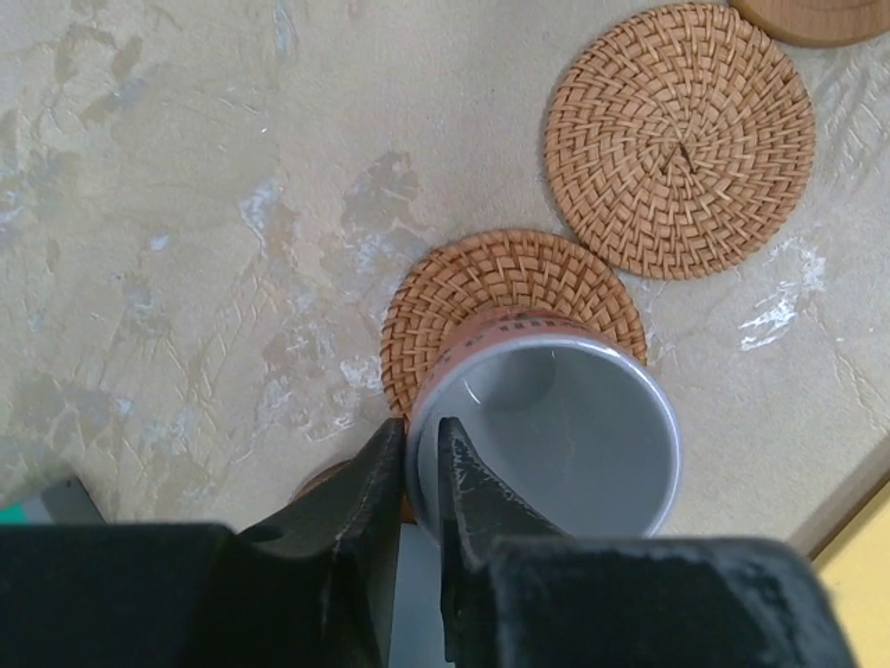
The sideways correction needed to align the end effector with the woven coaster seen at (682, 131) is nine centimetres right.
